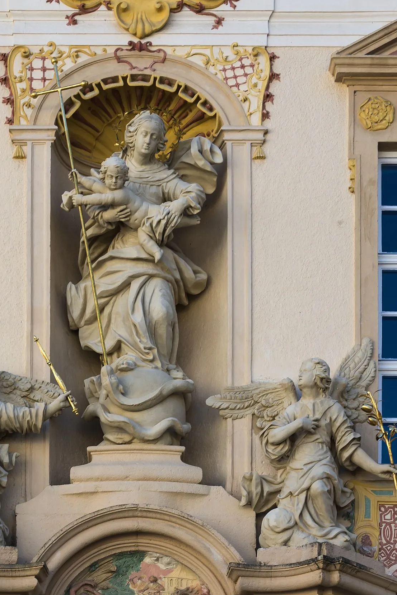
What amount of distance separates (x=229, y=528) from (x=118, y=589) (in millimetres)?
736

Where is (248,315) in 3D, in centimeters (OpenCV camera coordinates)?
(30, 11, 1471)

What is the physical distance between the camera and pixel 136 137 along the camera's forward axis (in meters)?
14.9

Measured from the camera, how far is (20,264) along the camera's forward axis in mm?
14733

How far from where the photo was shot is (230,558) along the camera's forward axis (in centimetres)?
1396

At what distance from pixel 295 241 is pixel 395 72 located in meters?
1.22

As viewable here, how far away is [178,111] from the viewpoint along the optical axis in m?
15.3

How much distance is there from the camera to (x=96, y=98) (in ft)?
50.0

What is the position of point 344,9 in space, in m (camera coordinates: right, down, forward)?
(0.90, -1.77, 15.24)

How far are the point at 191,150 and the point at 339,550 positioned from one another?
105 inches

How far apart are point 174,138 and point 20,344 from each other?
1.76 metres

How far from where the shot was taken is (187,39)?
15.2m

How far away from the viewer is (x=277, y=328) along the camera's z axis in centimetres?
1470

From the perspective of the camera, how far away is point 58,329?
1480 centimetres

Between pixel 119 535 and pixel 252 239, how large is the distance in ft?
6.67

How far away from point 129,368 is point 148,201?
106cm

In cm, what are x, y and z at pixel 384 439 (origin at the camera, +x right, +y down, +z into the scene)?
(109, 84, 1450)

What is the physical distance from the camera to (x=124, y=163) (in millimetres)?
14679
